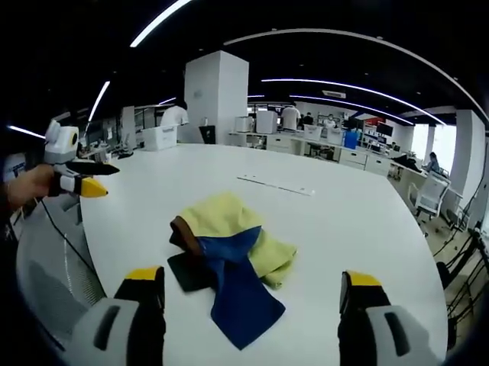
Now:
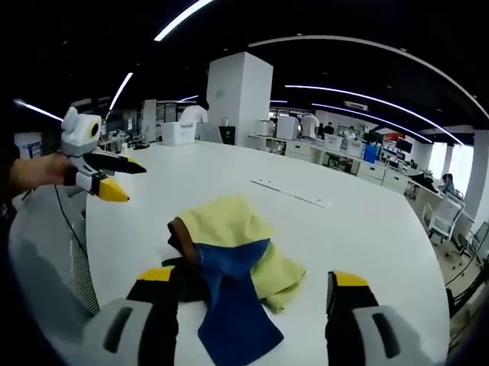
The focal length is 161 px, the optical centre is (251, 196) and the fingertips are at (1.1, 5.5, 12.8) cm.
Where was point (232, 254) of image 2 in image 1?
[231, 242]
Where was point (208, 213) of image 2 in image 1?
[205, 210]
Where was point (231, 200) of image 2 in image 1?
[222, 196]
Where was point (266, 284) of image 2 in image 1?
[263, 265]
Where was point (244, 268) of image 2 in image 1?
[242, 253]
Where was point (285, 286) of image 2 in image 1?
[279, 264]
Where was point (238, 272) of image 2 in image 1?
[238, 257]
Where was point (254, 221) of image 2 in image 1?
[245, 212]
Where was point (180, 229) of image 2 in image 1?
[182, 226]
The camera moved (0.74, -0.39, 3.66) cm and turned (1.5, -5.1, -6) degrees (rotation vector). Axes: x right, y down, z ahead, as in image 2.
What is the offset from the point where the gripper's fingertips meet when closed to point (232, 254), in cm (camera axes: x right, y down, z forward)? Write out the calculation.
Match in image 1: (231, 242)
Lens distortion: small
Corrected for the turn = (231, 242) rotated by (-1.5, 5.1, 6) degrees = (240, 245)
Parallax in y = 245 - 254 = -9 px, too small to triangulate
Estimated depth ≈ 22.5 cm
Right of the camera ≈ -2.8 cm
Down from the camera ≈ 8.6 cm
From the fingertips = (right, down, depth) - fingertips = (-2.8, 8.6, 22.5) - (1.1, 5.5, 12.8) = (-3.9, 3.1, 9.7) cm
Between the fingers? no
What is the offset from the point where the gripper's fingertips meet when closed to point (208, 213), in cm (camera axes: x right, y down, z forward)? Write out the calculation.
Match in image 1: (205, 210)
Lens distortion: too large to triangulate
Estimated depth ≈ 26.4 cm
Right of the camera = (x - centre x) · depth / focal length = (208 - 251) · 26.4 / 161 = -7.1 cm
Down from the camera = (y - centre y) · depth / focal length = (213 - 196) · 26.4 / 161 = 2.8 cm
From the fingertips = (right, down, depth) - fingertips = (-7.1, 2.8, 26.4) - (1.1, 5.5, 12.8) = (-8.2, -2.7, 13.6) cm
Between the fingers? no
